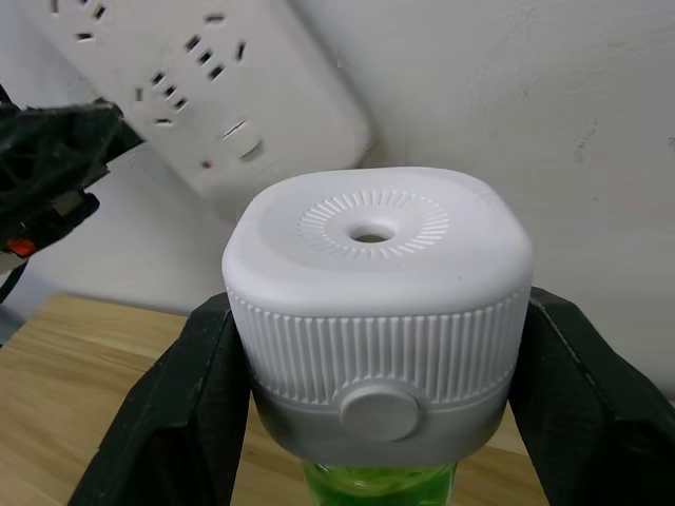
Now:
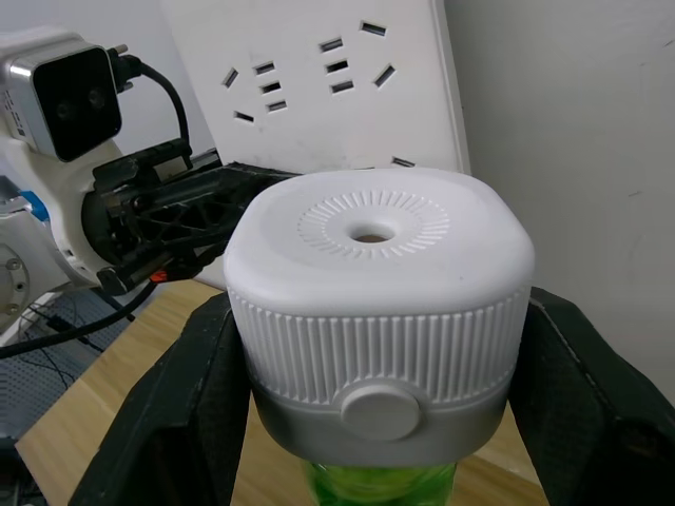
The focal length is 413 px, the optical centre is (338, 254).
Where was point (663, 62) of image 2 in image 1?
[466, 42]
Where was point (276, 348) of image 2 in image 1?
on the gripper
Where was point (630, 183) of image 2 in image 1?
[466, 159]
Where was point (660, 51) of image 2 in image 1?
[461, 32]
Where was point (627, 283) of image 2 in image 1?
hidden
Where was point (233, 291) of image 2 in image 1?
on the gripper
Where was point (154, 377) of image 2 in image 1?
on the gripper
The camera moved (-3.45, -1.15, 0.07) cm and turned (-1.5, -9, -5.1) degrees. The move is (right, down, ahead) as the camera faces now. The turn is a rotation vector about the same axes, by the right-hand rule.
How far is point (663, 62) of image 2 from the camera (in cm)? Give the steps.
Match in image 1: (466, 42)
Lens distortion: too large to triangulate
Depth ≈ 14.1 cm
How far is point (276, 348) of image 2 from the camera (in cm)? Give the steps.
Match in image 1: it moves with the camera, so can't triangulate
Depth ≈ 6.8 cm
